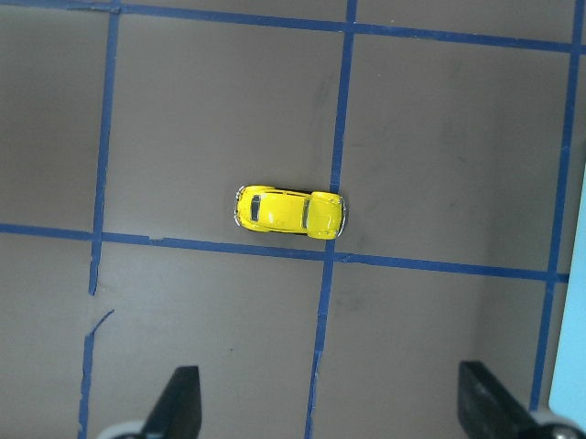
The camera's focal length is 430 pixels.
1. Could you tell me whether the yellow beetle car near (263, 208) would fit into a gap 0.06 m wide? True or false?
true
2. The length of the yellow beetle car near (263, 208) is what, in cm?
approx. 11 cm
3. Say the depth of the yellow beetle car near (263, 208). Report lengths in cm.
approx. 41 cm
